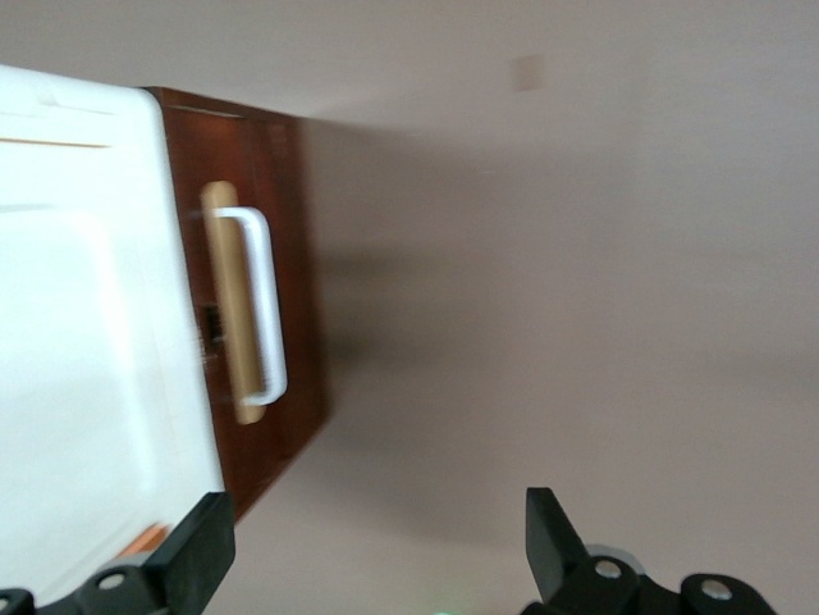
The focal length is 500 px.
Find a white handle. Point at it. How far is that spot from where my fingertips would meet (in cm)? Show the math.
Where the fingertips would meet: pixel (376, 473), depth: about 16.3 cm
White handle: pixel (251, 221), depth: about 38.9 cm
Forward = object depth - fingertip depth = 38.9 - 16.3 = 22.6 cm
Right of the fingertips: about -11.5 cm
Down from the fingertips: about -12.6 cm
Straight-line distance = sqrt(forward^2 + right^2 + down^2) = sqrt(22.6^2 + (-11.5)^2 + (-12.6)^2) = 28.3 cm
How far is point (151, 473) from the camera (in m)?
0.339
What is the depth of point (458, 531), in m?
0.616
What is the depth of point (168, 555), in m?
0.111
